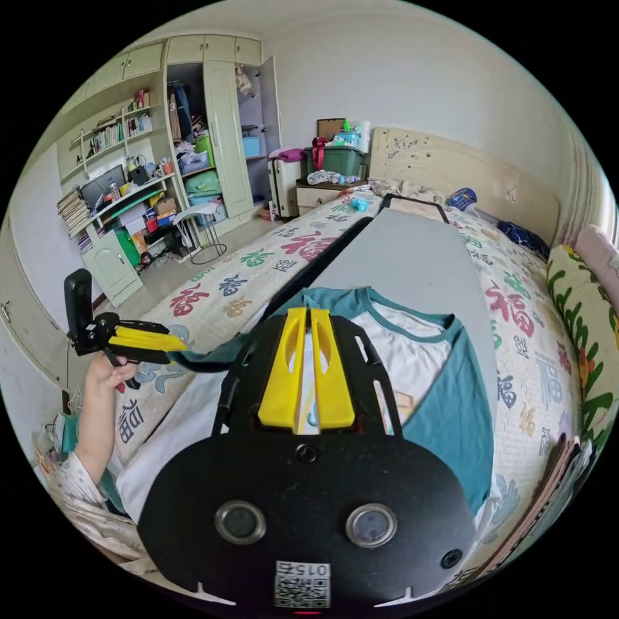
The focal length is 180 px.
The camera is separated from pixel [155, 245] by 86 inches.
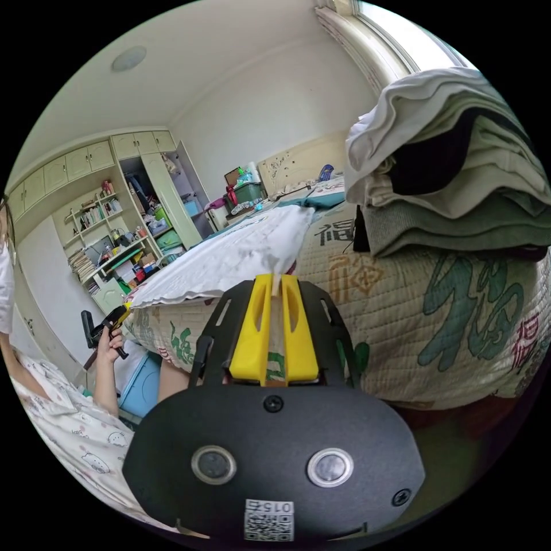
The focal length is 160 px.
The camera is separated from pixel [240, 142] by 101 inches.
